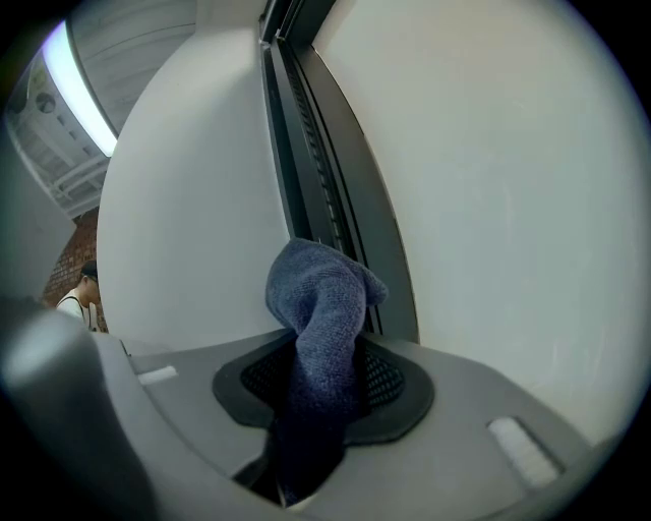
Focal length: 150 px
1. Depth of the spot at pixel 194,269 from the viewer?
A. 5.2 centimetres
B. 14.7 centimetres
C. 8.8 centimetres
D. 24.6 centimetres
B. 14.7 centimetres
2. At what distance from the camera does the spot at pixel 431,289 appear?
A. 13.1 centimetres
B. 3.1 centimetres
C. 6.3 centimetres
A. 13.1 centimetres
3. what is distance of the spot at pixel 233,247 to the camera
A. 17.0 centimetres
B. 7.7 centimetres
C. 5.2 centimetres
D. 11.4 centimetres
A. 17.0 centimetres
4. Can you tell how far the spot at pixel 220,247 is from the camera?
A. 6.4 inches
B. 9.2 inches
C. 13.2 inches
A. 6.4 inches
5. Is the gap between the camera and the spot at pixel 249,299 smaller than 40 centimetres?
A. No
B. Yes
B. Yes
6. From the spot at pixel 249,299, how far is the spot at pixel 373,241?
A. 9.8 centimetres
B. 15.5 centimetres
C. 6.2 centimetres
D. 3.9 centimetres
B. 15.5 centimetres
